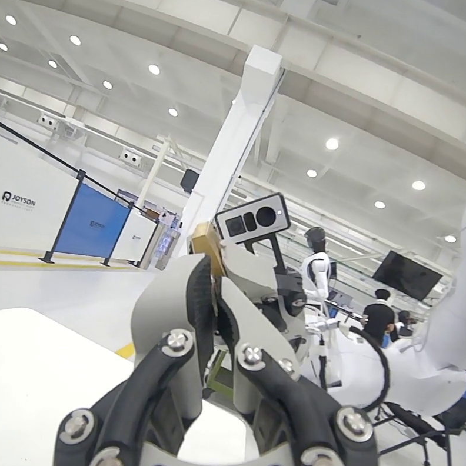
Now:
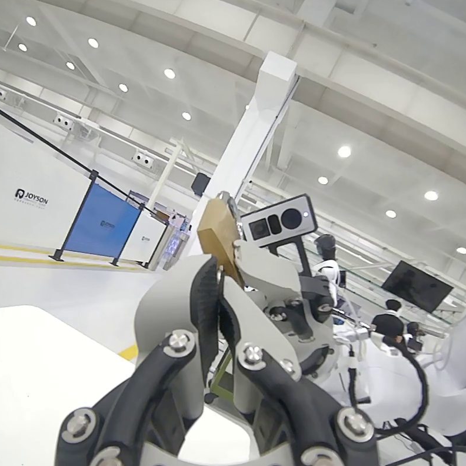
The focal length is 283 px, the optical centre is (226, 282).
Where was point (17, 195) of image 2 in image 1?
[4, 197]
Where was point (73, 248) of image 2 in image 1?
[63, 249]
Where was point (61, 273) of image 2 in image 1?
[52, 275]
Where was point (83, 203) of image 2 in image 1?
[71, 204]
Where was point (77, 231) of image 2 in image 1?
[67, 232]
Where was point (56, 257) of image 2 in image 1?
[47, 259]
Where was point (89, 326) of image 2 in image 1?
[83, 327]
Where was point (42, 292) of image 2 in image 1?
[34, 294]
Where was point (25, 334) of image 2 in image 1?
[20, 336]
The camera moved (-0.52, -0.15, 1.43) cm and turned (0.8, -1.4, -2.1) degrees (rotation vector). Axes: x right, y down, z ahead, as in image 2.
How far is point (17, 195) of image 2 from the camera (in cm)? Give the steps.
In image 1: (4, 197)
Lens distortion: too large to triangulate
Depth ≈ 245.5 cm
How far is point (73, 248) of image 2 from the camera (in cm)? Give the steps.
In image 1: (63, 249)
Lens distortion: small
With the camera's turn undone = (63, 249) rotated by (-0.8, 1.4, 2.1) degrees = (74, 248)
Disparity in x = 74 − 73 = 1 px, too small to triangulate
Depth ≈ 355.1 cm
